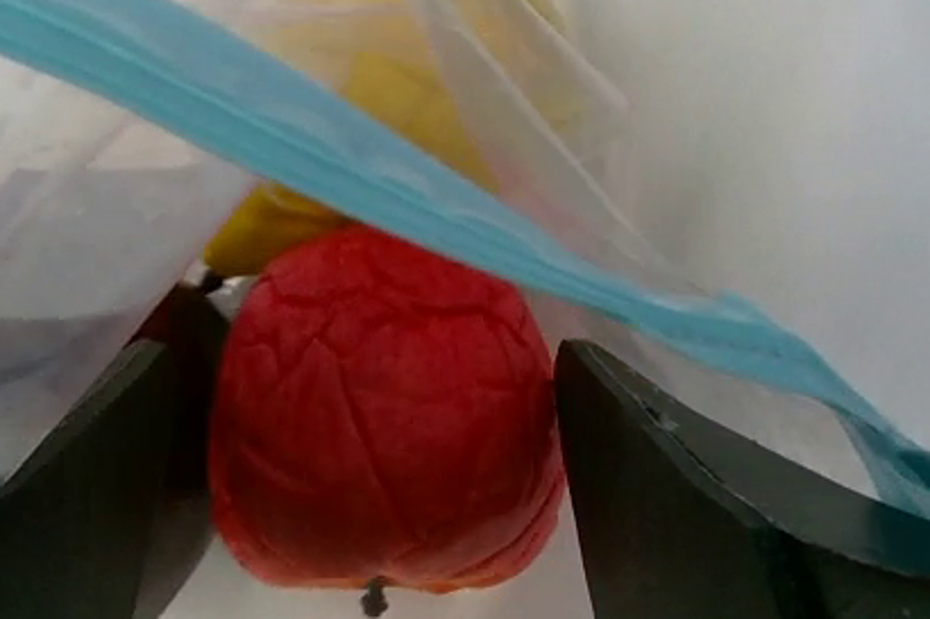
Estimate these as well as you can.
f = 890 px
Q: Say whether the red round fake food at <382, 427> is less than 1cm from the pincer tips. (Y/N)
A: N.
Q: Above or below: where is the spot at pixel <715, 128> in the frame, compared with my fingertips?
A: Above.
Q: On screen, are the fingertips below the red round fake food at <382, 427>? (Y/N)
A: N.
